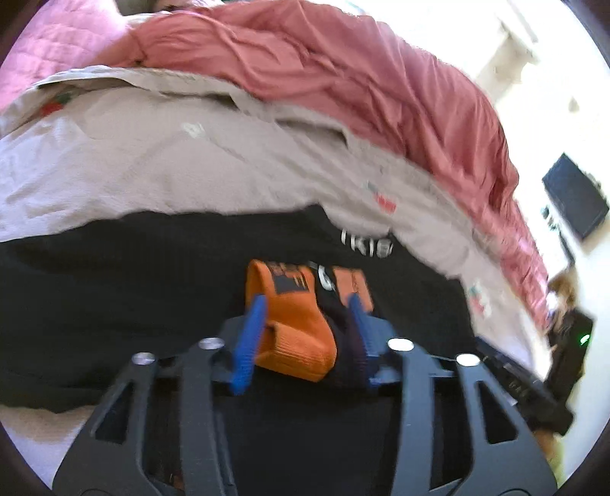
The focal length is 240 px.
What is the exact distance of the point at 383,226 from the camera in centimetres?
33.6

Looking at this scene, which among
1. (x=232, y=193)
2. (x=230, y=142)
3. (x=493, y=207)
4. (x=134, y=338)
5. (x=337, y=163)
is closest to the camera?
(x=134, y=338)

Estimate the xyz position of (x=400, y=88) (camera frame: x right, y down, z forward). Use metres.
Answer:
(0.220, -0.354, 0.419)

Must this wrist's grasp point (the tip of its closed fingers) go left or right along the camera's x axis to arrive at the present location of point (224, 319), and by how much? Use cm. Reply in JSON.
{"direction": "left", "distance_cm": 5.2}

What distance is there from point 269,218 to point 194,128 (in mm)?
178

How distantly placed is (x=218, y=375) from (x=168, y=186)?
0.19 metres

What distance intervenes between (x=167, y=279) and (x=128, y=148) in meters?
0.17

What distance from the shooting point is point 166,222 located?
0.16m

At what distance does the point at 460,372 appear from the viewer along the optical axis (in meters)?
0.06

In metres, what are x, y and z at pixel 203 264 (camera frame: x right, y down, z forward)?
(-0.073, 0.016, 0.158)

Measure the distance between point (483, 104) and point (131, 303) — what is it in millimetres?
846

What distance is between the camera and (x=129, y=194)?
0.548 ft

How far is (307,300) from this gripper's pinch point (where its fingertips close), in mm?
27

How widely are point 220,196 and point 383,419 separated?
0.824 feet

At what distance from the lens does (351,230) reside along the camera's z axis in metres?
0.28

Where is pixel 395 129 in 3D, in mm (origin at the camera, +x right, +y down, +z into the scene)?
(223, -280, 500)

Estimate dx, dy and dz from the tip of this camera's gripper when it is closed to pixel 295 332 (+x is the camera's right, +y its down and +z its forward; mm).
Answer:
(-5, 19, 5)

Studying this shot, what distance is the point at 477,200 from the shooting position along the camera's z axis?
562mm

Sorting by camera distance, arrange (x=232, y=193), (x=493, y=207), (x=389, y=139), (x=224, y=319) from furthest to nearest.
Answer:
1. (x=493, y=207)
2. (x=389, y=139)
3. (x=232, y=193)
4. (x=224, y=319)

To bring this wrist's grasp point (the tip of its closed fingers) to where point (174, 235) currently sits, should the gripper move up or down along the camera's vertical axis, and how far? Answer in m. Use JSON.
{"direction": "up", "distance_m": 0.040}

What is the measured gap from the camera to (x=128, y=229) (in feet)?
0.46

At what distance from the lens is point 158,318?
120 mm

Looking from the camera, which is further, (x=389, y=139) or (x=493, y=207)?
(x=493, y=207)

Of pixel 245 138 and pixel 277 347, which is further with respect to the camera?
pixel 245 138

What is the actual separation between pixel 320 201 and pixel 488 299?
439 mm

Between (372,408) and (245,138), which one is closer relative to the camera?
(372,408)

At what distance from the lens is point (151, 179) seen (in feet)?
0.62
